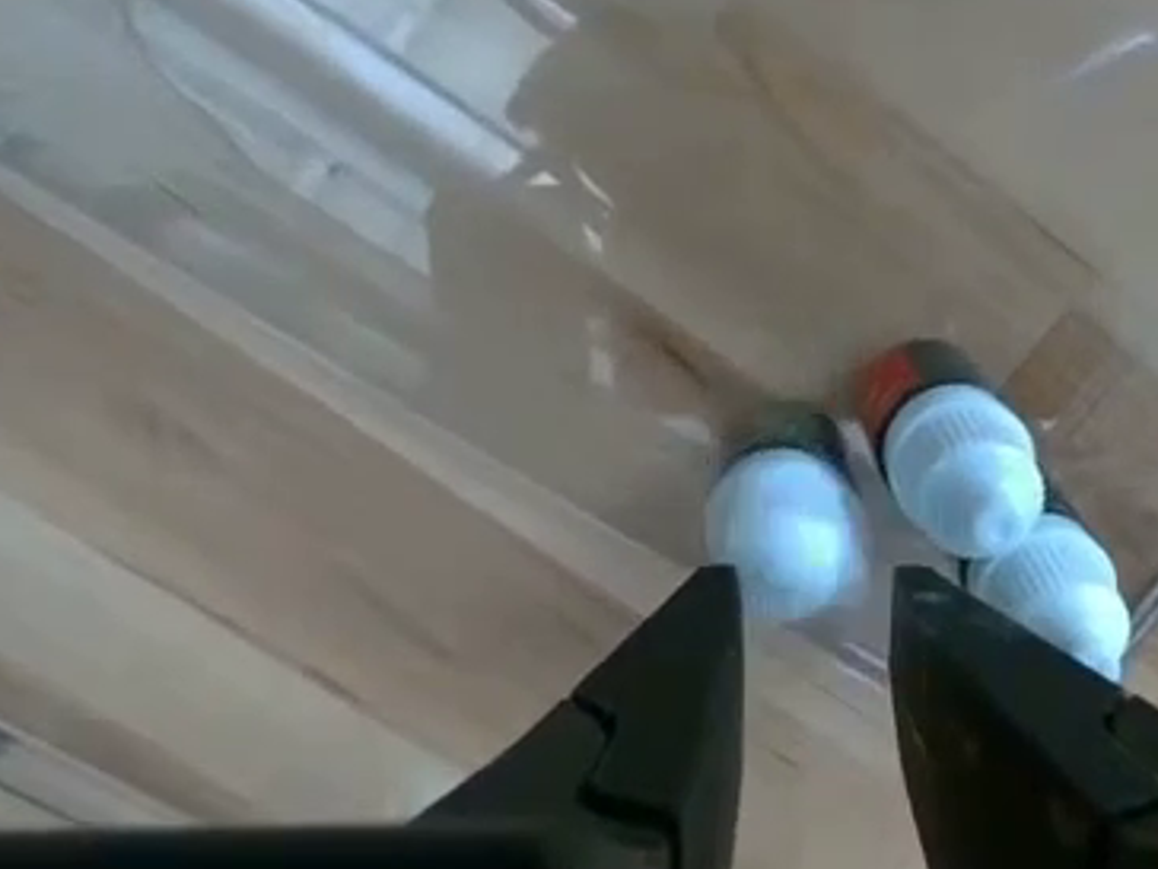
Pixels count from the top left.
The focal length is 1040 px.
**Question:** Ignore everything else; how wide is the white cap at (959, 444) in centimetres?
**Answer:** 1.7 cm.

